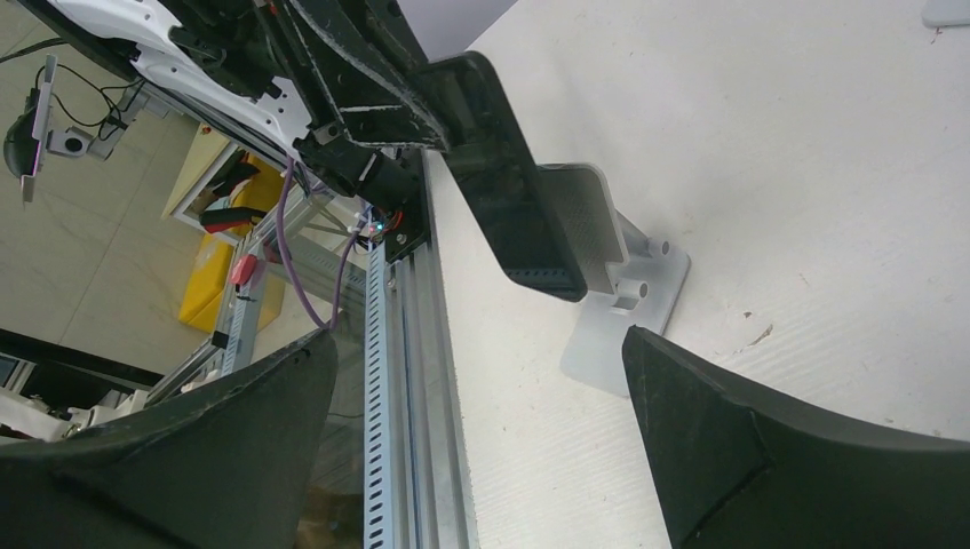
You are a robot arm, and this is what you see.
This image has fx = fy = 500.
> aligned with the phone within 1cm?
no
